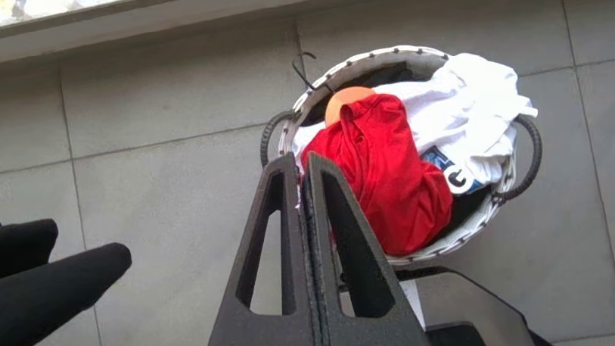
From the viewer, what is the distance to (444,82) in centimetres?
84.2

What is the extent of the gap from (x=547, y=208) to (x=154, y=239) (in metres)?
0.94

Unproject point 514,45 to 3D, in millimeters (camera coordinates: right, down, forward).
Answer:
(480, -297, 1220)

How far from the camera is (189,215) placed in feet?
3.94

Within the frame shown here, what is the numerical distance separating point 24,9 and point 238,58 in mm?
486

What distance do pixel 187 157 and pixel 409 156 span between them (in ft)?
2.03

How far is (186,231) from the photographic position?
3.928 feet

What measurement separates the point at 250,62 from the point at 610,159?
0.87 metres

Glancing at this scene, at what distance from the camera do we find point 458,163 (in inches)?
33.03

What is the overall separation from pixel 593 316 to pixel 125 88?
1.24m

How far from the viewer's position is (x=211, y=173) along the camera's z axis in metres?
1.21

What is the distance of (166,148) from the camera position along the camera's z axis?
3.981 feet

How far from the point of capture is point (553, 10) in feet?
4.01

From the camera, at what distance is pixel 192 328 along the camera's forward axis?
1.18 m

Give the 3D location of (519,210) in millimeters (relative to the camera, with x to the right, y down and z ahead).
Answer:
(485, 89, 1195)

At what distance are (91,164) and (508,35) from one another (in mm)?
1069

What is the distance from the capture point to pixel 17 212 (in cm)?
120.5

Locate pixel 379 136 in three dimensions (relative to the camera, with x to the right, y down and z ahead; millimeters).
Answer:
(110, -57, 805)
